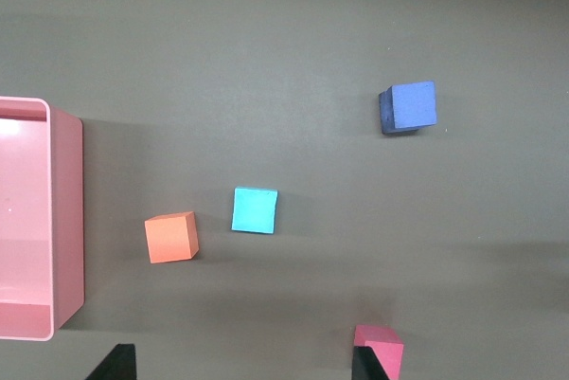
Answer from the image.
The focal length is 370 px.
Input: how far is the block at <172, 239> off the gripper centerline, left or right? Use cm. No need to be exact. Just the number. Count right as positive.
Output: -13
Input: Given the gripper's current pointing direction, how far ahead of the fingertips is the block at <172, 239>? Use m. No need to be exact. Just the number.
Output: 0.35
